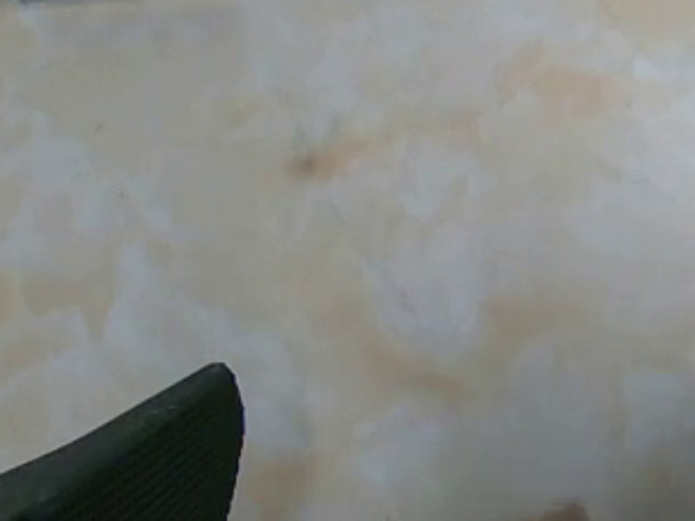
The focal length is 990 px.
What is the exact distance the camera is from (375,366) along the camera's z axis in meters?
0.20

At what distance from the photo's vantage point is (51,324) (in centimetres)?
22.6

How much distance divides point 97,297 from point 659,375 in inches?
4.76

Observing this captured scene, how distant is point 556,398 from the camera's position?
0.19 m

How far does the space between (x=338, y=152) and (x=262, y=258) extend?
0.03 metres

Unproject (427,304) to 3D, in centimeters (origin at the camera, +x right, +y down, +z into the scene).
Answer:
(1.7, 0.9, 20.2)

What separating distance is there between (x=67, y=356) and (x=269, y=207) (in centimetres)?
5.2

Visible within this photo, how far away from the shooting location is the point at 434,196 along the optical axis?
0.21m

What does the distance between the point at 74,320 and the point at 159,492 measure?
0.11m

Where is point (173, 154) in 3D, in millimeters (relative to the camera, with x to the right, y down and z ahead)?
(-39, -24, 237)

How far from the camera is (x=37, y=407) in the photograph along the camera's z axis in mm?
218

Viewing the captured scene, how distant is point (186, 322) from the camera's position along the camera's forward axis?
0.711 feet

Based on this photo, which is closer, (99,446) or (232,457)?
(99,446)

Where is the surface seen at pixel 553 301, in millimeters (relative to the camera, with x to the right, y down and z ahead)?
(41, 8, 194)

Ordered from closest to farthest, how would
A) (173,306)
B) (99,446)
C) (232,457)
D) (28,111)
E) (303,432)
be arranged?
(99,446) → (232,457) → (303,432) → (173,306) → (28,111)

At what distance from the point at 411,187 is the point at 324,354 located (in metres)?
0.04

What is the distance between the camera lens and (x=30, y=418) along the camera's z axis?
0.714 ft

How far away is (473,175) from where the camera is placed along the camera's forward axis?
21.2cm

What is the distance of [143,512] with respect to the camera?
0.12m

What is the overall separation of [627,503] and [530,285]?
0.05 meters

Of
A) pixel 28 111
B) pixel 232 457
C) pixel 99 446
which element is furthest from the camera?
pixel 28 111

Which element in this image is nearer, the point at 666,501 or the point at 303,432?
the point at 666,501

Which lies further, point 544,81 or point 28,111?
point 28,111
